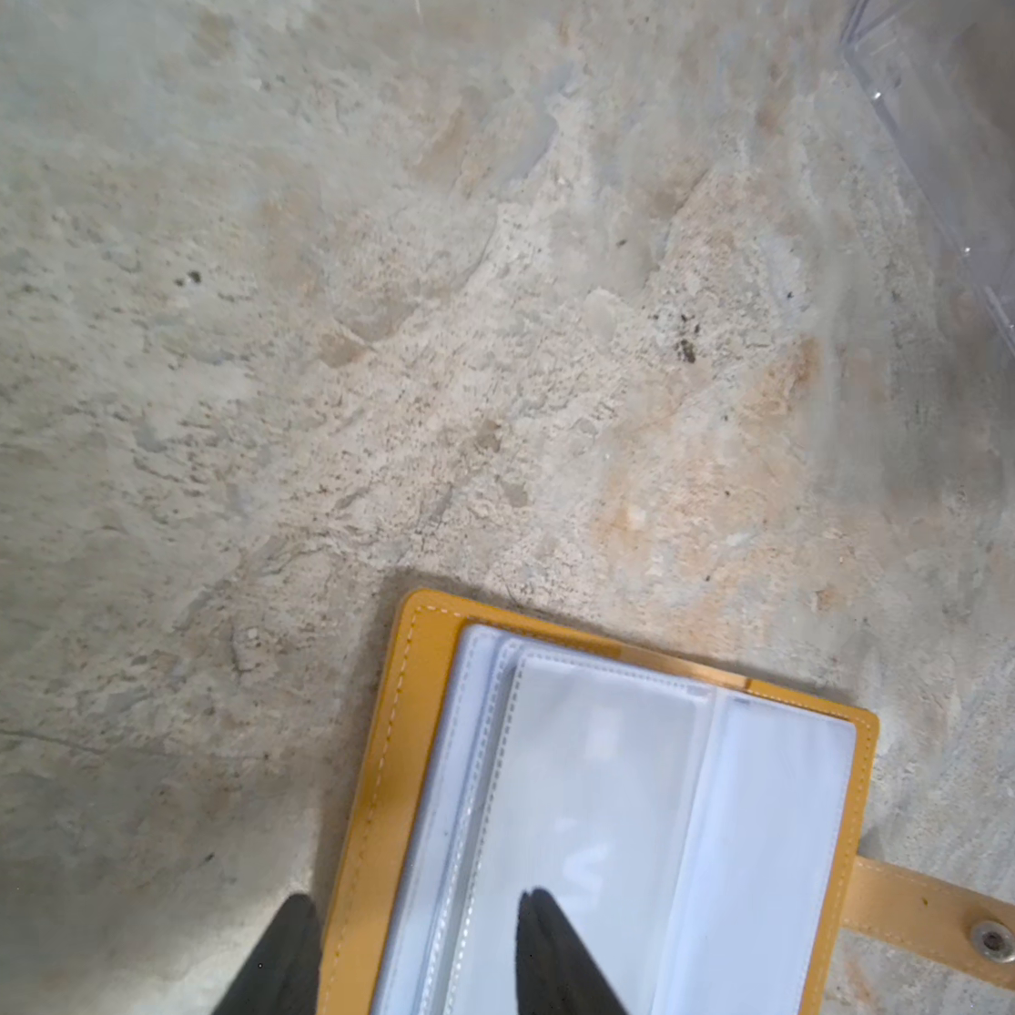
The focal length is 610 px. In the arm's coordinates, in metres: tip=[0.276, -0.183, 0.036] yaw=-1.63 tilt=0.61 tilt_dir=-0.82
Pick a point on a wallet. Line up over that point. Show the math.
Wallet: at (577, 764)
Where the gripper would land: (370, 848)
Offset right in the picture: about 0.048 m
Offset up in the picture: about 0.009 m
Picture right, in the arm's axes = (cos(yaw), sin(yaw)) = (cos(-1.63), sin(-1.63)) = (-0.059, -0.998)
Picture up, in the arm's axes = (-sin(yaw), cos(yaw)) = (0.998, -0.059)
Move = offset right * picture right + offset up * picture up = 0.048 * (-0.059, -0.998) + 0.009 * (0.998, -0.059) = (0.006, -0.048) m
Target = tip + move = (0.276, -0.183) + (0.006, -0.048) = (0.282, -0.231) m
Distance to move = sqrt(0.006^2 + (-0.048)^2) = 0.048 m
Lined up before moving (within 0.02 m)? 0.048 >= 0.02, so no
